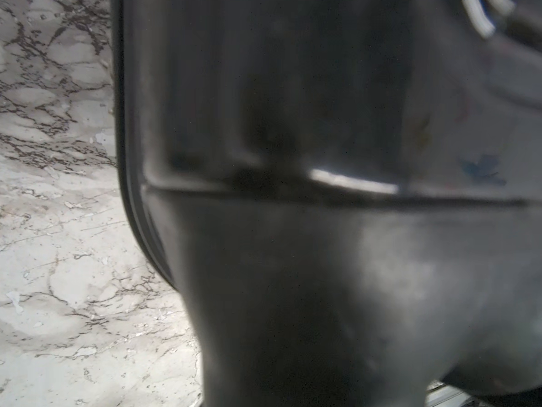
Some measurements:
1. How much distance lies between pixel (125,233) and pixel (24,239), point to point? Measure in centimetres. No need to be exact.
That's roughly 6 cm.
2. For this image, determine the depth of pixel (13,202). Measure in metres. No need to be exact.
About 0.22 m.
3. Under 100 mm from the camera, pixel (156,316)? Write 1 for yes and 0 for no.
0
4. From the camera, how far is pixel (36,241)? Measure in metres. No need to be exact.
Approximately 0.22 m.
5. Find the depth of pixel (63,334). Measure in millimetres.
That's 231 mm.
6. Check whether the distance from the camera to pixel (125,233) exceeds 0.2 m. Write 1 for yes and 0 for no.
1
